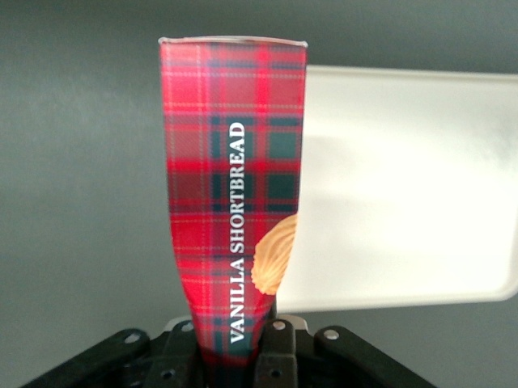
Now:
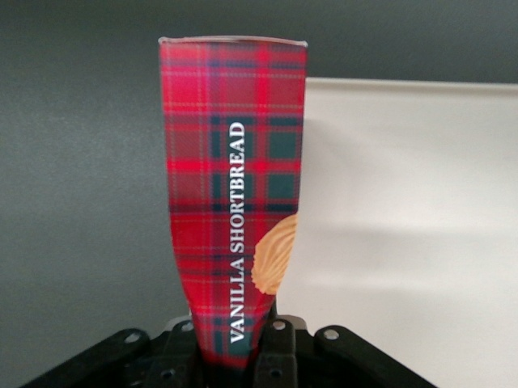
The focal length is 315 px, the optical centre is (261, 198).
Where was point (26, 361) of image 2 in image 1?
[98, 273]
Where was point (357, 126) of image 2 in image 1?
[333, 102]
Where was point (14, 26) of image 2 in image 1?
[72, 21]
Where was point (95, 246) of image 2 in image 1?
[143, 191]
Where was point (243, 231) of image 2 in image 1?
moved
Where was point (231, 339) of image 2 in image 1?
moved
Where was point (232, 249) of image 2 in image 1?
moved
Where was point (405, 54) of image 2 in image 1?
[370, 47]
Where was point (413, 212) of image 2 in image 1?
[371, 166]
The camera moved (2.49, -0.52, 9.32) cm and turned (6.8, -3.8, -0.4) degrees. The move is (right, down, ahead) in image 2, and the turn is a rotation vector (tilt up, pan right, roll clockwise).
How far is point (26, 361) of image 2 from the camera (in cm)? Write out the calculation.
Match in image 1: (98, 273)
Lens distortion: small
Without the rotation = (98, 273) rotated by (-6.8, 3.8, 0.4) degrees = (118, 310)
Shift in x = 118 − 26 = 92 px
Pixels from centre = 118 − 261 = -143 px
Depth = (focal length × move right − pixels from centre × move ahead) ÷ shift = (315 × 2.49 − (-143) × 9.32) ÷ 92 = (784.35 − (-1332.76)) ÷ 92 = 2117.11 ÷ 92 = 23.0 cm
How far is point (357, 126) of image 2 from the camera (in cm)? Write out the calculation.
Match in image 1: (333, 102)
Lens distortion: small
Without the rotation = (333, 102) rotated by (-6.8, 3.8, 0.4) degrees = (354, 141)
Shift in y = 141 − 126 = 15 px
Pixels from centre = 141 − 198 = -57 px
Depth = (focal length × move down − pixels from centre × move ahead) ÷ shift = (315 × (-0.52) − (-57) × 9.32) ÷ 15 = (-163.8 − (-531.24)) ÷ 15 = 367.44 ÷ 15 = 24.5 cm
